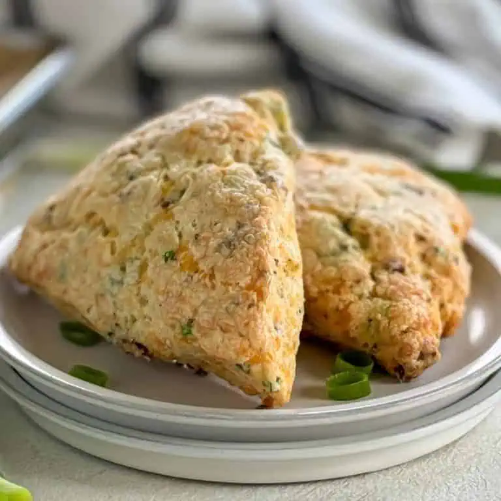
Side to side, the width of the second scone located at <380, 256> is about 7.6 cm.
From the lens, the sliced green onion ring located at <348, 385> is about 39.7 cm away.
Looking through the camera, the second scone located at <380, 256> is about 42.7 cm away.
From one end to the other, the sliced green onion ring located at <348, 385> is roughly 1.3 cm.
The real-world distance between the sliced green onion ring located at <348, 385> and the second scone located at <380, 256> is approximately 5.0 cm.
